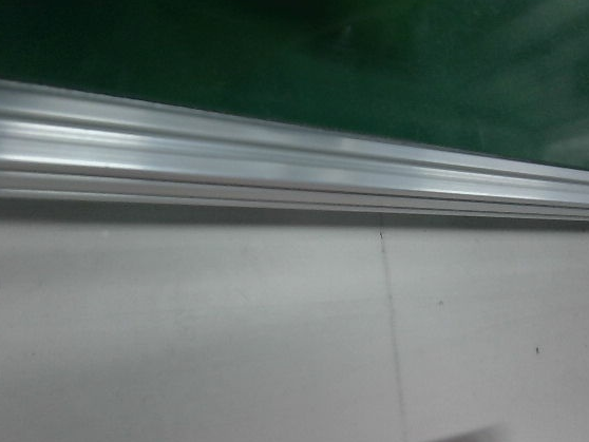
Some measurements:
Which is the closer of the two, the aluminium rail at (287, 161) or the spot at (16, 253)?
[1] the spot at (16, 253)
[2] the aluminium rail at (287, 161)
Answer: 2
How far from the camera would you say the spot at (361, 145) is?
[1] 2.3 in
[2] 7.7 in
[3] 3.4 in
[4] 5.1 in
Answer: 2
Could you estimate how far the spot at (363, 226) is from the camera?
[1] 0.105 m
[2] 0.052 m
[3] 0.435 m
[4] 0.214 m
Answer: 3
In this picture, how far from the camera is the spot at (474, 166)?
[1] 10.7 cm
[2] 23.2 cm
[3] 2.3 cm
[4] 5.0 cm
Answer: 2
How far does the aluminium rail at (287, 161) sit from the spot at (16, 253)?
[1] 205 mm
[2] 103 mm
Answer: 1
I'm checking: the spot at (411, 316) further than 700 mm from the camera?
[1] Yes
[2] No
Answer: 2
